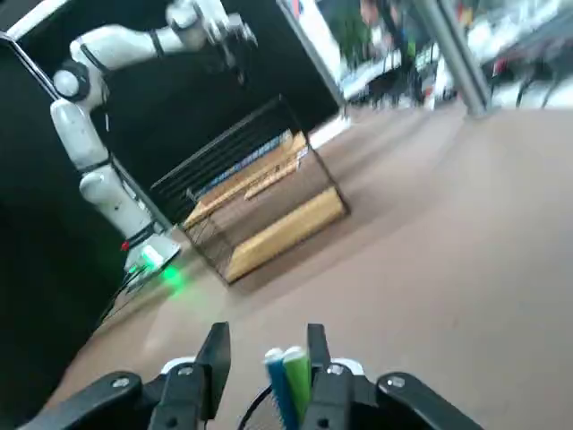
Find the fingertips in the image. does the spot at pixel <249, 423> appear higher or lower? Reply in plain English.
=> In the image, the spot at pixel <249, 423> appears lower than the fingertips.
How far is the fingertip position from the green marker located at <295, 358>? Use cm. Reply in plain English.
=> Measured at the fingertips, my distance to the green marker located at <295, 358> is 8.0 cm.
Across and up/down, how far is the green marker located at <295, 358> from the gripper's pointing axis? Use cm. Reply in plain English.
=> The sideways and vertical offset from the gripper's axis to the green marker located at <295, 358> is 1.4 cm to the right and 4.6 cm down.
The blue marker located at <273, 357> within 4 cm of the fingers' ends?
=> no
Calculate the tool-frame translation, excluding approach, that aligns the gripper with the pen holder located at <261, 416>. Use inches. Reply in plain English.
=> The sideways and vertical offset from the gripper's axis to the pen holder located at <261, 416> is 0.8 in to the left and 7.0 in down.
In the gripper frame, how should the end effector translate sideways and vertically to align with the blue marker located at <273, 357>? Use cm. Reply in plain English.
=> The alignment correction needed for the blue marker located at <273, 357> in the tool frame is 0.1 cm to the left and 5.0 cm down.
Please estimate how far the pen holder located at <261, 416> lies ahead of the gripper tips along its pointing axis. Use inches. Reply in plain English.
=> The forward offset of the pen holder located at <261, 416> from the gripper's fingertips along the gripper's pointing direction is 7.3 in.
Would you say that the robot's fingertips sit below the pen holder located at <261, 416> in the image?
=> No.
